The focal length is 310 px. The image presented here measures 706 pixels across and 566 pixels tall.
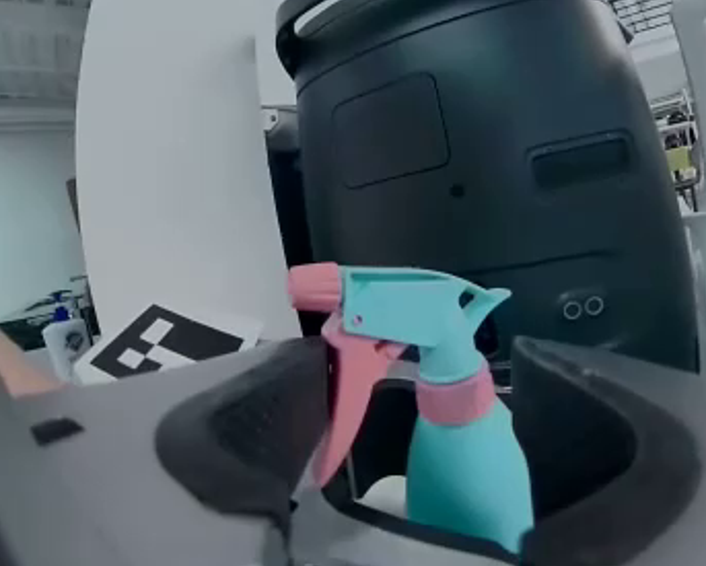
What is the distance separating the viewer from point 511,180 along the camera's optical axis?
0.293 meters

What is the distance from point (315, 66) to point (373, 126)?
15.4cm

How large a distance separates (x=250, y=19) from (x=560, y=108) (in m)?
0.469

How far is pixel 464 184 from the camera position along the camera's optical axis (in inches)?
12.58

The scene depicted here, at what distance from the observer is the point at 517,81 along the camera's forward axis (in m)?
0.257

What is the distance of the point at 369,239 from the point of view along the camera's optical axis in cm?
40.9

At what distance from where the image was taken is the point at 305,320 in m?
0.480

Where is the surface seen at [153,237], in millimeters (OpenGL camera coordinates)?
(-221, 39, -327)

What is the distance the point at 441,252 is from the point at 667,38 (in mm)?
5481

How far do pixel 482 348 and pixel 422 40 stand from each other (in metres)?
0.391

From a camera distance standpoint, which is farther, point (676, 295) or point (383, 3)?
point (383, 3)

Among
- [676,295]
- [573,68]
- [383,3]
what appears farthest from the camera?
[383,3]

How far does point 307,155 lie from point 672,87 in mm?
5529

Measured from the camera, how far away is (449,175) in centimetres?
32.5

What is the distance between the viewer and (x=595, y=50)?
212 mm

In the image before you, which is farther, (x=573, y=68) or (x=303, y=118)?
(x=303, y=118)

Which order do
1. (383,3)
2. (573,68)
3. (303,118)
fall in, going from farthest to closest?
(303,118)
(383,3)
(573,68)

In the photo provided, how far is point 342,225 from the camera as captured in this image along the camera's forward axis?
1.419 ft

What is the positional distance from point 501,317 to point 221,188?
0.375 meters

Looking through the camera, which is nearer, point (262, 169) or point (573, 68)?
point (573, 68)

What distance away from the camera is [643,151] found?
0.739ft

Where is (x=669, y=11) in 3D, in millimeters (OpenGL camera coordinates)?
(387, 312, -155)

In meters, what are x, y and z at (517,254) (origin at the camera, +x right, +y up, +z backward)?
(0.180, 0.025, -0.312)
